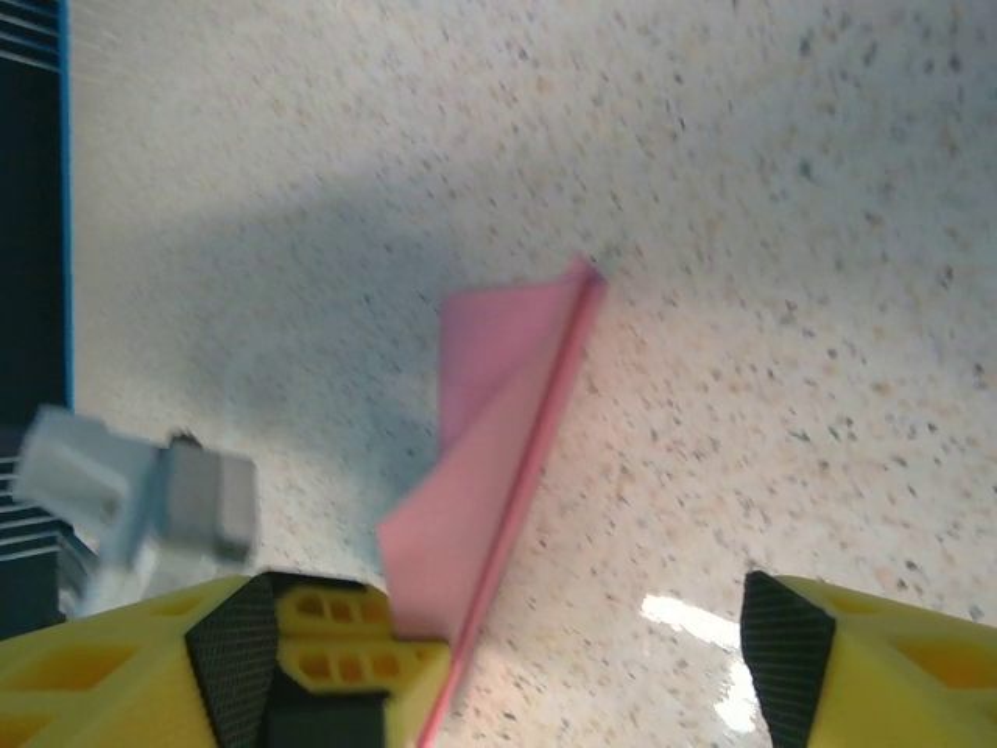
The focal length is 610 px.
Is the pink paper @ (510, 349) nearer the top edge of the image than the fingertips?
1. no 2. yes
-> 2
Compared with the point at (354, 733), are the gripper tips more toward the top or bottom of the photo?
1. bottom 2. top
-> 2
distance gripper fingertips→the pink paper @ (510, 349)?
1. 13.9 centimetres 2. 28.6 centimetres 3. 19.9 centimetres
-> 1
